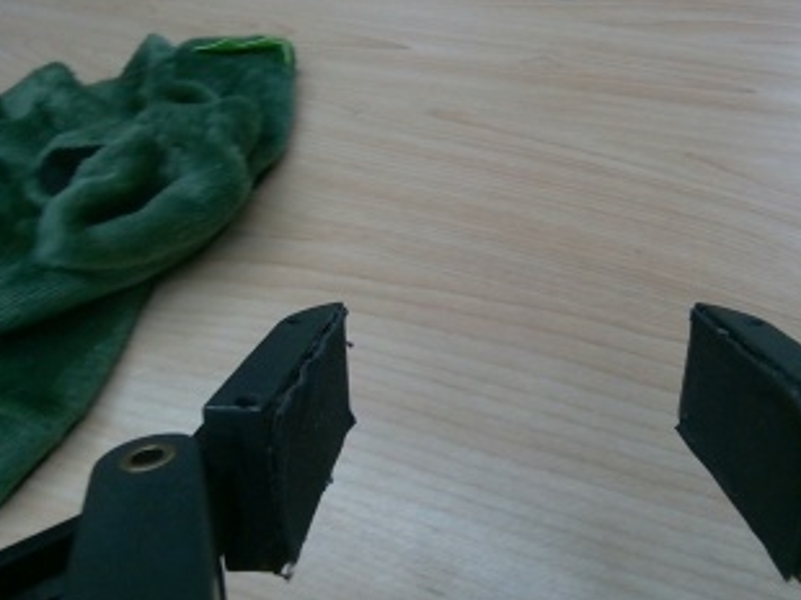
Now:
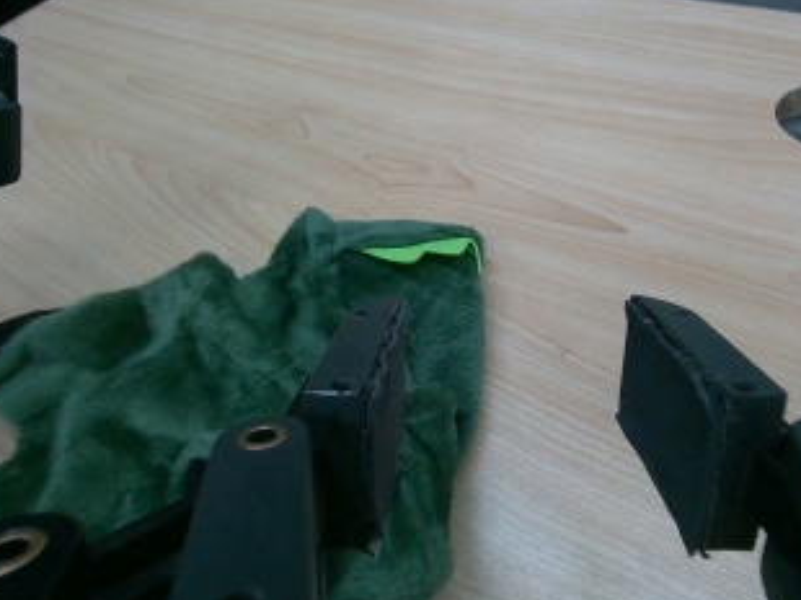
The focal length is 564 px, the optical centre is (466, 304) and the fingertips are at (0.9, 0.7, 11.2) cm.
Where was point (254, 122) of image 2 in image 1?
[106, 7]
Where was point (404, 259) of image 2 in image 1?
[226, 47]
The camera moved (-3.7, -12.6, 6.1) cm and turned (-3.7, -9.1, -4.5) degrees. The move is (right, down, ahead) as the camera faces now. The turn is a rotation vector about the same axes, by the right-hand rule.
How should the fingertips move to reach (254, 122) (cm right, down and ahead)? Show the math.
Match in image 1: (106, 7)
Lens distortion: small
Without the rotation = (106, 7) rotated by (3.7, 9.1, 4.5) degrees = (235, -38)
Disparity in y = -38 - 122 = -160 px
Pixels from centre = -38 - 304 = -342 px
Depth = (focal length · move down - pixels from centre · move ahead) / disparity = (564 · (-12.6) - (-342) · 6.1) / (-160) = (-7106.4 - (-2086.2)) / (-160) = -5020.2 / (-160) = 31.4 cm
Right of the camera = (x - centre x) · depth / focal length = (254 - 466) · 31.4 / 564 = -11.8 cm
Down from the camera = (y - centre y) · depth / focal length = (122 - 304) · 31.4 / 564 = -10.1 cm
From the fingertips = (right, down, depth) - fingertips = (-11.8, -10.1, 31.4) - (0.9, 0.7, 11.2) = (-12.7, -10.8, 20.2) cm
Between the fingers? no
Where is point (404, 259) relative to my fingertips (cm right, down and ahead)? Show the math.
Match in image 1: (226, 47)
Lens distortion: small
Without the rotation = (226, 47) rotated by (3.7, 9.1, 4.5) degrees = (341, 2)
Disparity in y = 2 - 259 = -257 px
Pixels from centre = 2 - 304 = -302 px
Depth = (focal length · move down - pixels from centre · move ahead) / disparity = (564 · (-12.6) - (-302) · 6.1) / (-257) = (-7106.4 - (-1842.2)) / (-257) = -5264.2 / (-257) = 20.5 cm
Right of the camera = (x - centre x) · depth / focal length = (404 - 466) · 20.5 / 564 = -2.3 cm
Down from the camera = (y - centre y) · depth / focal length = (259 - 304) · 20.5 / 564 = -1.6 cm
From the fingertips = (right, down, depth) - fingertips = (-2.3, -1.6, 20.5) - (0.9, 0.7, 11.2) = (-3.2, -2.3, 9.3) cm
Between the fingers? no
